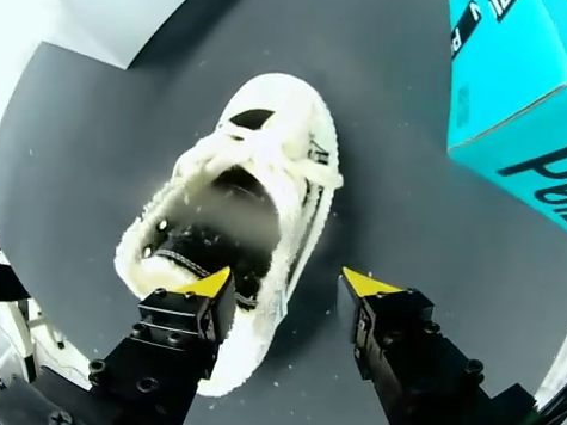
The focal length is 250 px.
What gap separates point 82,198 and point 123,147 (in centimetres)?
8.1

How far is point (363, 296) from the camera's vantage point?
0.292 ft

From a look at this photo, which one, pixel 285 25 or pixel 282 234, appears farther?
pixel 285 25

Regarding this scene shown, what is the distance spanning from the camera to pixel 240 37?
220 mm

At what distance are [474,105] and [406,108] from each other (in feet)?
0.228

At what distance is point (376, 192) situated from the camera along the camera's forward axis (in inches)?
8.03

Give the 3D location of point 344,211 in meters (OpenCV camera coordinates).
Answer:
(0.050, 0.000, 0.205)

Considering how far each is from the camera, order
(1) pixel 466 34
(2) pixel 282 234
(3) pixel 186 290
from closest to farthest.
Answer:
(3) pixel 186 290 < (2) pixel 282 234 < (1) pixel 466 34

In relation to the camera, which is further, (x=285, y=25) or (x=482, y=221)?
(x=285, y=25)

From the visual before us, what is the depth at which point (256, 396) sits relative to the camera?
7.87 inches

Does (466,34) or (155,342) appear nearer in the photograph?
(155,342)

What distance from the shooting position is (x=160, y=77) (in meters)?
0.223

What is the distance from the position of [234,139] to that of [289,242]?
0.065 meters

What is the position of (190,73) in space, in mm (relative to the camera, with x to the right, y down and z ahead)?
(-98, -141, 221)

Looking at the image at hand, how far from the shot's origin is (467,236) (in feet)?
0.644

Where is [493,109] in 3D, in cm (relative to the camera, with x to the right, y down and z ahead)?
(15.7, -7.1, 12.7)

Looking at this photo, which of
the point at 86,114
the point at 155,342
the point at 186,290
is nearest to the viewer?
the point at 155,342

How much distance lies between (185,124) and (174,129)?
0.47 inches

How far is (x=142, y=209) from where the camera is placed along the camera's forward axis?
0.215 metres

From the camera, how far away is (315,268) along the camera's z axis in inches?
8.01

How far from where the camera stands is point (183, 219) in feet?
0.409

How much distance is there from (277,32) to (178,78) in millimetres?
117

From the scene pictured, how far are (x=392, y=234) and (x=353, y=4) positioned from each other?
0.874 ft
